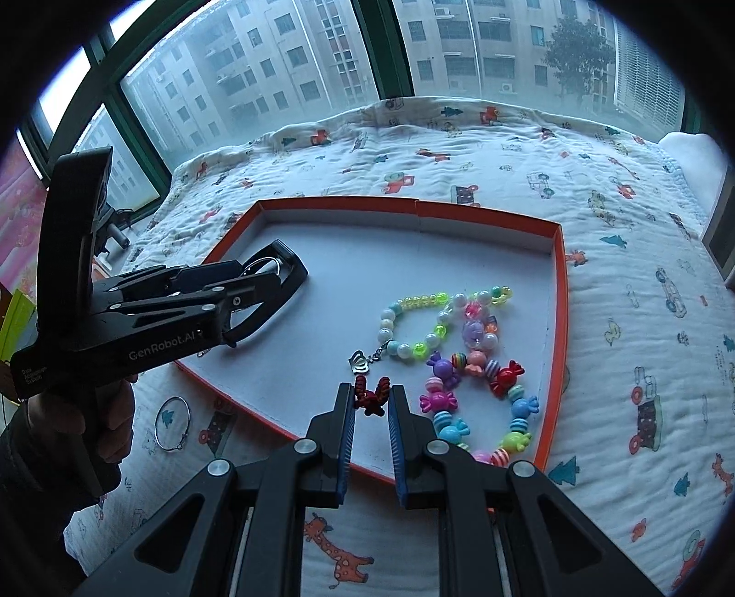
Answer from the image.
Could you estimate how far the surface at 218,165 is from the camera? A rough figure will do. Tell me briefly.
18 inches from the camera.
Could you estimate how far the surface at 582,228 is from the camera? A rough figure will do. Tell me briefly.
8 inches from the camera.
Could you estimate how far the surface at 212,277 is from the camera? A rough figure will do. Tell me briefly.
8 inches from the camera.
